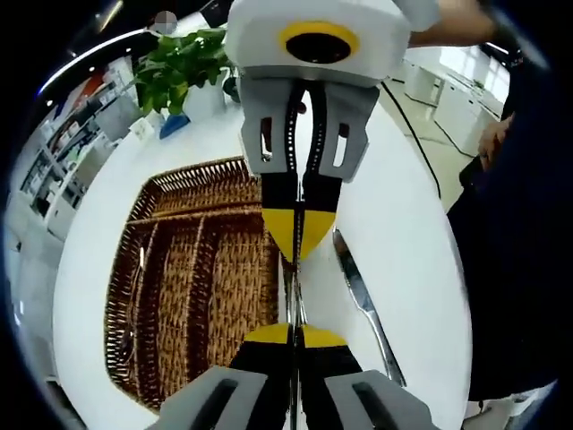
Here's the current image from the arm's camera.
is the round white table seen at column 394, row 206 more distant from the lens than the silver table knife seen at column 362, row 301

yes

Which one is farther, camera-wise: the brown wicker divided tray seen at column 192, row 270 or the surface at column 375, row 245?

the surface at column 375, row 245

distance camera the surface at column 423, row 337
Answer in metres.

0.162 m

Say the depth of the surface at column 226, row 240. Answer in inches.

9.2 in

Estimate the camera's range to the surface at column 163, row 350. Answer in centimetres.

16.3 cm

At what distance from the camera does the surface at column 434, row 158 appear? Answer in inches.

49.5 in

